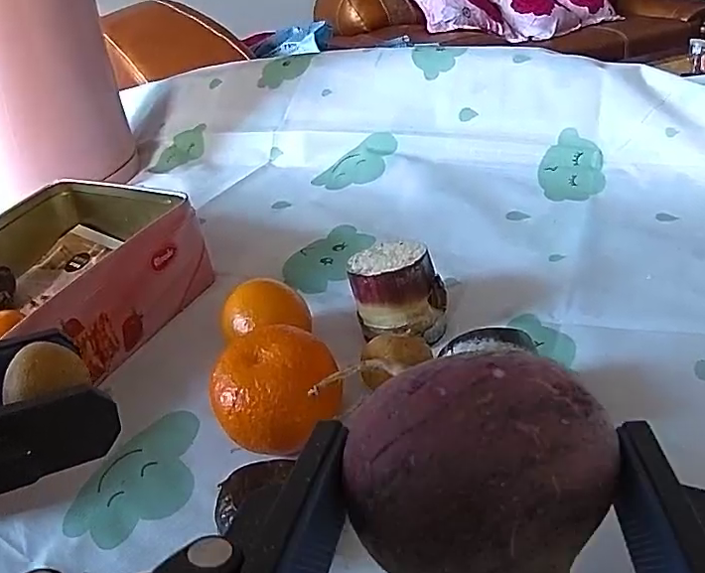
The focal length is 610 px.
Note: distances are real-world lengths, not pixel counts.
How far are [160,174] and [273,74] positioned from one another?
124 mm

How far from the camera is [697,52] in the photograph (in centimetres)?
156.2

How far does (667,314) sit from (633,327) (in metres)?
0.019

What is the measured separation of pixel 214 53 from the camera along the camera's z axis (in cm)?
134.1

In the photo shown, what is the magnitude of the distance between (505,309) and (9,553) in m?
0.230

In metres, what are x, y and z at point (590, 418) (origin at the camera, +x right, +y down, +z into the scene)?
(0.039, 0.023, 0.095)

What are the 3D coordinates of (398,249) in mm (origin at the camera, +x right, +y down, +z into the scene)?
(19, -15, 255)

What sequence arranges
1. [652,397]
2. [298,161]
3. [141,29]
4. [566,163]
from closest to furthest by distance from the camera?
[652,397] → [566,163] → [298,161] → [141,29]

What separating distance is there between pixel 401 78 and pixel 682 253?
0.251 metres

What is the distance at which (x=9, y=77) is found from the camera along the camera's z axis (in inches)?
15.56

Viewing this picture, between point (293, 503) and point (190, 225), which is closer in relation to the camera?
point (293, 503)

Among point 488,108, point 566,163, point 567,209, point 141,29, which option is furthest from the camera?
point 141,29

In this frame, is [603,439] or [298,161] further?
[298,161]

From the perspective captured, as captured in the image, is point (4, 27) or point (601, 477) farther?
point (4, 27)

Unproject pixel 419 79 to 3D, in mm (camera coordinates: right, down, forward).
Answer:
(46, -152, 431)

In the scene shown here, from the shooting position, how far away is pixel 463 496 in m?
0.089

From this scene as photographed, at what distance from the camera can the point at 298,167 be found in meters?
0.442

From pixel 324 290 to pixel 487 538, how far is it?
214 mm

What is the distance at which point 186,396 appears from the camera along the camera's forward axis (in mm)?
247

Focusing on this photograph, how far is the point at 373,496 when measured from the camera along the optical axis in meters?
0.096

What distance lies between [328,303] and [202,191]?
7.17 inches

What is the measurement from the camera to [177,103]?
527mm

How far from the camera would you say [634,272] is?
0.266 meters
